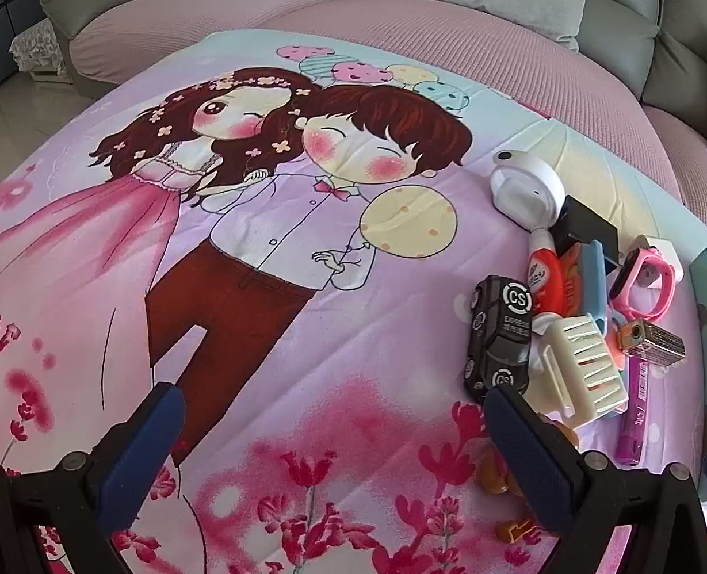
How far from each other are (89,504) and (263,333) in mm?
129

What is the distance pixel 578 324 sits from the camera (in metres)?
0.146

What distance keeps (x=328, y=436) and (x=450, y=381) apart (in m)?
0.066

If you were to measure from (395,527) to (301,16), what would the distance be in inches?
26.44

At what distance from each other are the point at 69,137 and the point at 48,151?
0.028m

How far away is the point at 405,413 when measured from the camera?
0.159 meters

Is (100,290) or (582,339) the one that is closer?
(582,339)

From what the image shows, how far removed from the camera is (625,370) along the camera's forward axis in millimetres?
165

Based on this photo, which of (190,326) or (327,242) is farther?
(327,242)

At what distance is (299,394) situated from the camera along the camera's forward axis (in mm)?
160

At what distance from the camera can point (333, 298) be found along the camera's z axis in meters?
0.189

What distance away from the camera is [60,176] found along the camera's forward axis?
21.8 cm

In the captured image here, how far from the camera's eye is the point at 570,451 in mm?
70

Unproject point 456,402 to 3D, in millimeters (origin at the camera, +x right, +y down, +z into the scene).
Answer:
(51, 57, 163)

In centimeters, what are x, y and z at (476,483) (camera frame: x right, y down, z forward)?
(6.0, 9.3, 14.2)

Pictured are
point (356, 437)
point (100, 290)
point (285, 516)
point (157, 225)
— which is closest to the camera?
point (285, 516)

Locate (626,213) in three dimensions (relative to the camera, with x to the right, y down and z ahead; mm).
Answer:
(259, -68, 255)

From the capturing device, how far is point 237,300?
0.601ft

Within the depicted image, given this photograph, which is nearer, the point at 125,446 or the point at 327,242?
the point at 125,446

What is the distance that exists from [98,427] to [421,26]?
64.2cm

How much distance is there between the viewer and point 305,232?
0.695ft

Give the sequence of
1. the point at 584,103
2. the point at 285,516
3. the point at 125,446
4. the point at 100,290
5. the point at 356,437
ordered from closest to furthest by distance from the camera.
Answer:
the point at 125,446 → the point at 285,516 → the point at 356,437 → the point at 100,290 → the point at 584,103

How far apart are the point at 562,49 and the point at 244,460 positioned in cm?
83.8
